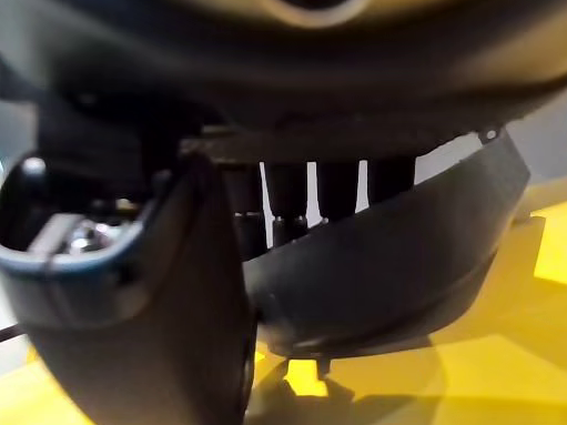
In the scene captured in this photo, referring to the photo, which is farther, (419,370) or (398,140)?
(419,370)

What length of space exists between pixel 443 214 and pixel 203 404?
7.7cm

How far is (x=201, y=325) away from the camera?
62mm

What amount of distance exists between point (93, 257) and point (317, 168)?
0.07 metres

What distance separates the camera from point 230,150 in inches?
2.56

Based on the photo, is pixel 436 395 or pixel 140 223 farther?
pixel 436 395

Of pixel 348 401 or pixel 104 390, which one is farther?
pixel 348 401

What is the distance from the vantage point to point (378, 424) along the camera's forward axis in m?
0.08

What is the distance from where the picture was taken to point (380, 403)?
0.09 metres

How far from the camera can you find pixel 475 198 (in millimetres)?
100

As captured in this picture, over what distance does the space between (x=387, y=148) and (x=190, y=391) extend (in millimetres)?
61

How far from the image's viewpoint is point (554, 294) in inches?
4.50

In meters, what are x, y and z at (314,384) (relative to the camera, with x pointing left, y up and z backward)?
(-0.010, -0.056, -0.106)

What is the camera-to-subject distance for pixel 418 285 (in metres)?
0.09

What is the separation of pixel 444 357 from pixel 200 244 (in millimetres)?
89

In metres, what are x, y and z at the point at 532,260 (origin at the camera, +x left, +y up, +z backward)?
(-0.104, -0.020, -0.139)

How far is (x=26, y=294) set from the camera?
5.3cm

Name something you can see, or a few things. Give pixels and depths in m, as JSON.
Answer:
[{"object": "dark curved plastic housing", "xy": [396, 260], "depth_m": 0.090}]
